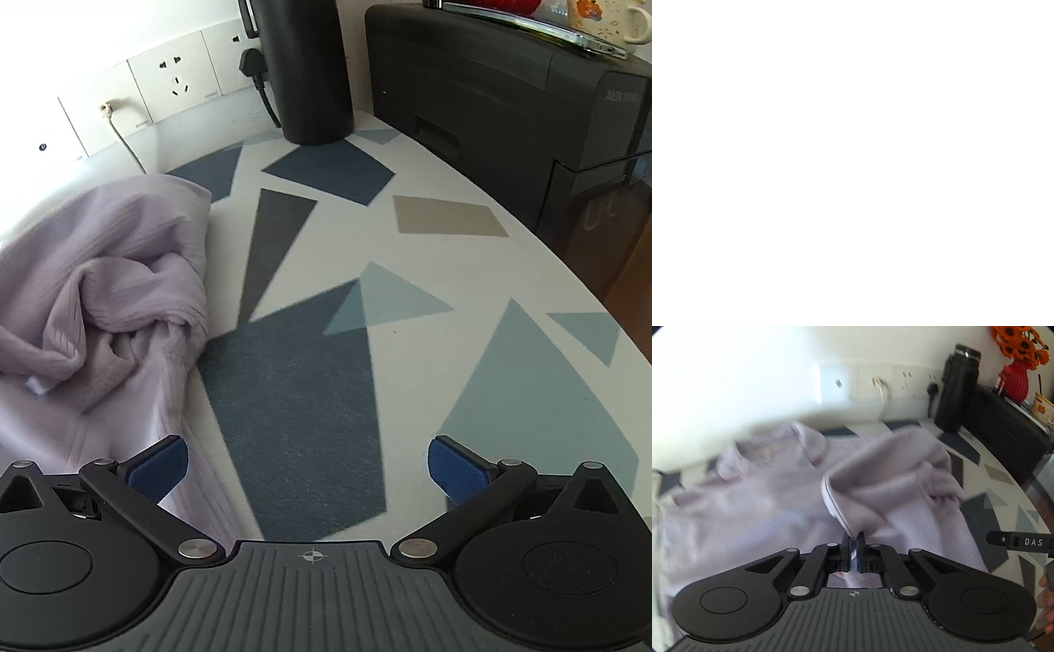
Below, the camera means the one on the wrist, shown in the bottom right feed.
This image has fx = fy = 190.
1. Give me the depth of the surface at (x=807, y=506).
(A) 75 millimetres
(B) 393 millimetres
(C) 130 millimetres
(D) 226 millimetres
D
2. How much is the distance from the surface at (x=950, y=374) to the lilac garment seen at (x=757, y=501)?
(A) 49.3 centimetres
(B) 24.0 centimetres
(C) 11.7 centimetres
A
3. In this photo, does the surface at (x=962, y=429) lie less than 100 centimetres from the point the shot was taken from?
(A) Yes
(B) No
A
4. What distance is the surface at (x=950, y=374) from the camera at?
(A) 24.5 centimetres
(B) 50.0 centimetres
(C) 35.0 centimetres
C
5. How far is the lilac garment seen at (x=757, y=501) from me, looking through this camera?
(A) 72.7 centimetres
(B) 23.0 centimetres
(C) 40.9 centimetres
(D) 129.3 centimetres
B
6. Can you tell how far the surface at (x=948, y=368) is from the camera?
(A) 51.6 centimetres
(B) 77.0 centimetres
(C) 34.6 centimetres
C
